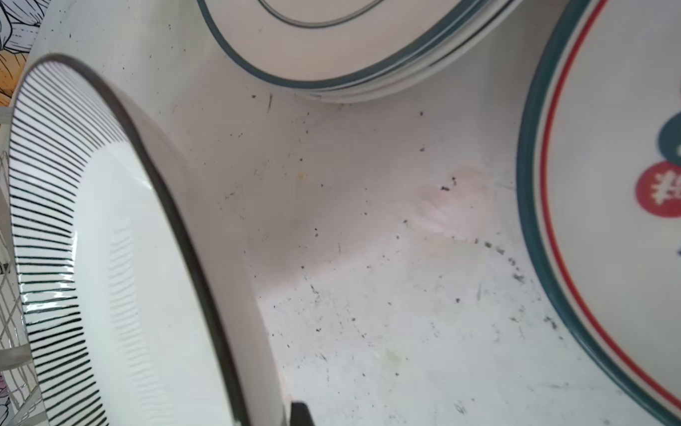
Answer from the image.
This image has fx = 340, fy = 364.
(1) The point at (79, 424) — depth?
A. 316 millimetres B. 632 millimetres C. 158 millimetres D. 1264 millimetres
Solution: C
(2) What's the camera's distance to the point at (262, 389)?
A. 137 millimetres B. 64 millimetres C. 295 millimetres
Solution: B
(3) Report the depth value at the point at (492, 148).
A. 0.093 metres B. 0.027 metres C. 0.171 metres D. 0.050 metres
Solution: C
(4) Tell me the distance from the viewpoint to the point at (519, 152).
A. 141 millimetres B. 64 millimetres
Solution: A
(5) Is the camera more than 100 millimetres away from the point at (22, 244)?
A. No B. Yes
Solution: B
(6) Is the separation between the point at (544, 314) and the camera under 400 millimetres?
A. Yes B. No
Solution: A
